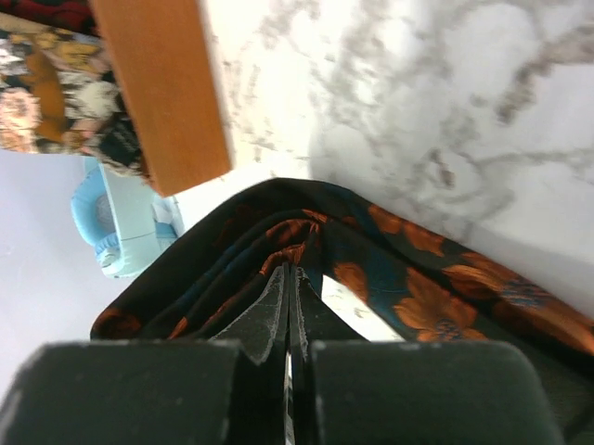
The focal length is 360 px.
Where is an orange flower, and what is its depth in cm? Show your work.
Location: (349, 273)
Edges: (337, 264), (366, 287)
Size in pixels = sqrt((366 - 337)^2 + (287 - 264)^2) = 37 px
True size: about 1.5 cm
Depth = focal length * true size / size in pixels = 360 * 1.5 / 37 = 14.6 cm
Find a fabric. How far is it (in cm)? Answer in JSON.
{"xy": [60, 99], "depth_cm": 17.9}
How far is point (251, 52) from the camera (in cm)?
16.3
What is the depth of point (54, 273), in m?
0.56
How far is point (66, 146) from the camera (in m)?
0.19
